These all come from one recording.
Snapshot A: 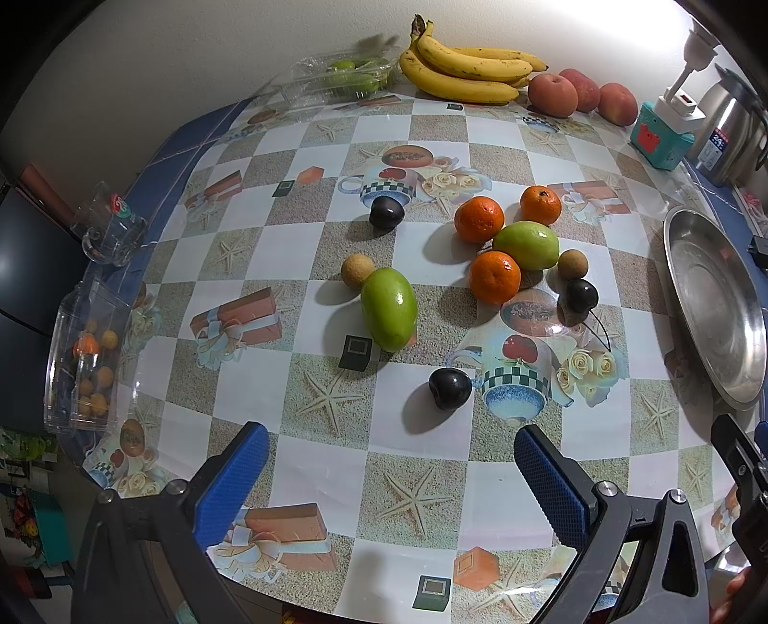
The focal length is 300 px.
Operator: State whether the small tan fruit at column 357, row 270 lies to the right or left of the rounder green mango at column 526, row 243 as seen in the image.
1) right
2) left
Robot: 2)
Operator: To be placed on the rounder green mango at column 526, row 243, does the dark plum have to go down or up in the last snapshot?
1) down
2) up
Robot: 2)
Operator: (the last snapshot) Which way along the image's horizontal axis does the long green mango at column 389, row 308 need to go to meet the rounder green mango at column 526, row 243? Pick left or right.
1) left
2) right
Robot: 2)
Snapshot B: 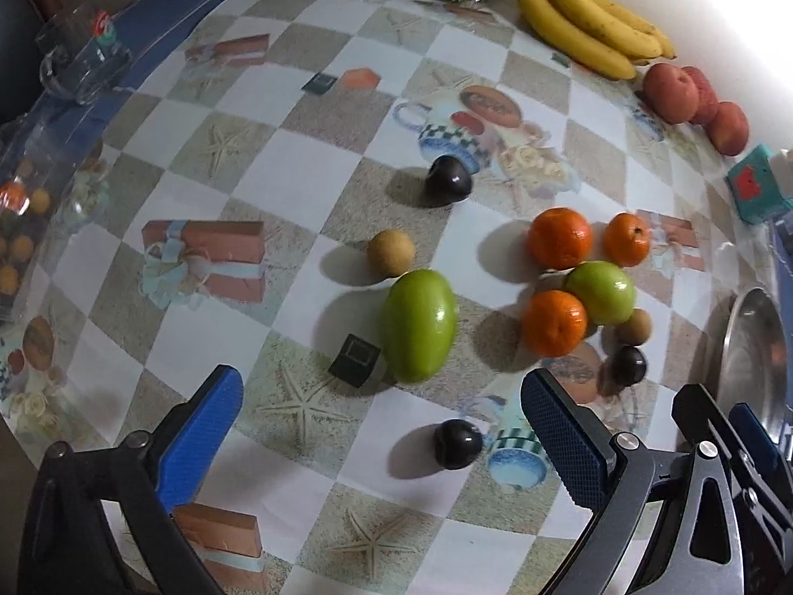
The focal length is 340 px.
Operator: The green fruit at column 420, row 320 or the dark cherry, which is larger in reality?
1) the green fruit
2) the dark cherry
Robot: 1)
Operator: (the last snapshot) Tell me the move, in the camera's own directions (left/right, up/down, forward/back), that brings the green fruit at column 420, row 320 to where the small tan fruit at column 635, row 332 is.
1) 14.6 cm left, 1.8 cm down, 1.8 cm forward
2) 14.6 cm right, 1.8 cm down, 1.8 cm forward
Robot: 2)
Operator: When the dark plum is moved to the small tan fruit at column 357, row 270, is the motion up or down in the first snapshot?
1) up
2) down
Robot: 1)
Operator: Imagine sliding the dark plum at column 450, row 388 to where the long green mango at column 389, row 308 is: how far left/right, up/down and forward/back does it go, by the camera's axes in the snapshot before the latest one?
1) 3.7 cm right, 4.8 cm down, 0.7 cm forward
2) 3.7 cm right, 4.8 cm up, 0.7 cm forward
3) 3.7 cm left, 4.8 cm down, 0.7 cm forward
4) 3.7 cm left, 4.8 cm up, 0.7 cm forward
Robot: 4)
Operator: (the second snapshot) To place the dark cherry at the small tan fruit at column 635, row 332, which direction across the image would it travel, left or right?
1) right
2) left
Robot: 1)
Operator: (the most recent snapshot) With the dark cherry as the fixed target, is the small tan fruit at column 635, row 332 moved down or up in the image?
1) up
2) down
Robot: 2)
